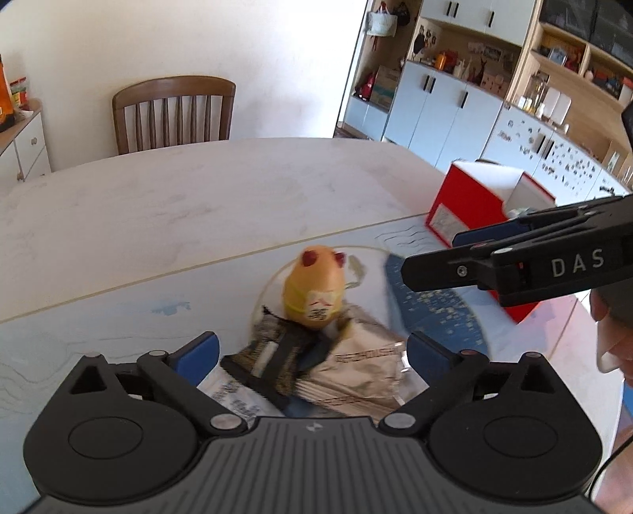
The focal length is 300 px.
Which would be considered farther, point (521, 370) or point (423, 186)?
point (423, 186)

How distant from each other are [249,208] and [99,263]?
0.20 metres

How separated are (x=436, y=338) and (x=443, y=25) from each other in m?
2.84

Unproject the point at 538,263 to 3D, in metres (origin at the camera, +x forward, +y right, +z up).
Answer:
(0.081, 0.078, 0.000)

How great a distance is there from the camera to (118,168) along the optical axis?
380 millimetres

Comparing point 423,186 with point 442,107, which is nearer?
point 423,186

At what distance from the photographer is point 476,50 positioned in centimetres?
176.7

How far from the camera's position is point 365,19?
2210mm

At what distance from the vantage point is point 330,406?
18.8 centimetres

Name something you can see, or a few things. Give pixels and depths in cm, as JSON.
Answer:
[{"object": "silver snack packet", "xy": [362, 370], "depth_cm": 20.0}, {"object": "yellow egg-shaped toy", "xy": [313, 291], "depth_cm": 21.0}, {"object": "dark packet", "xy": [277, 358], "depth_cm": 19.5}]

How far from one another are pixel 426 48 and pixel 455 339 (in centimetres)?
285.8

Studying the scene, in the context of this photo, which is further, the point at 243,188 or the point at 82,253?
the point at 243,188

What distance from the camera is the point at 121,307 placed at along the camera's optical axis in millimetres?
224

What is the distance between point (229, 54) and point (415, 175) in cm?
85.8

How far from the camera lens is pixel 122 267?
0.834 ft

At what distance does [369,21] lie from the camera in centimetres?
218.4

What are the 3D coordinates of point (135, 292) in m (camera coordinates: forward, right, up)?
(0.240, -0.167, -0.027)

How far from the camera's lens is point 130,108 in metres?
0.79
